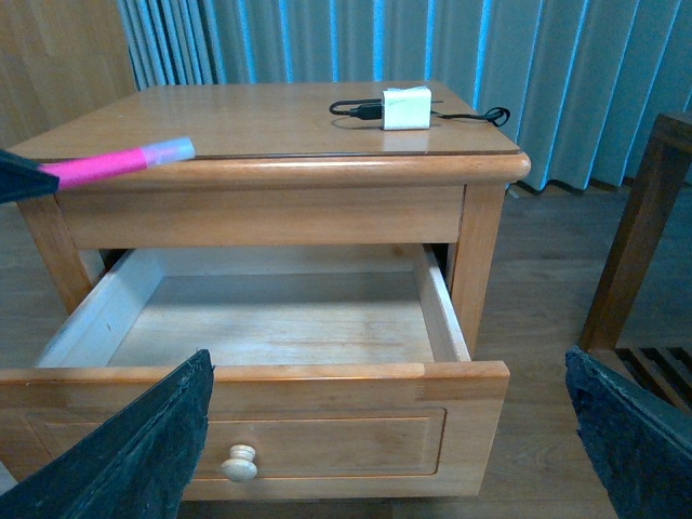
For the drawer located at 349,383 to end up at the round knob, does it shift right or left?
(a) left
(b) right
a
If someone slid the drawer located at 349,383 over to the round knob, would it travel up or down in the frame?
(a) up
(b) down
b
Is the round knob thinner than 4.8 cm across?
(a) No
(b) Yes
b
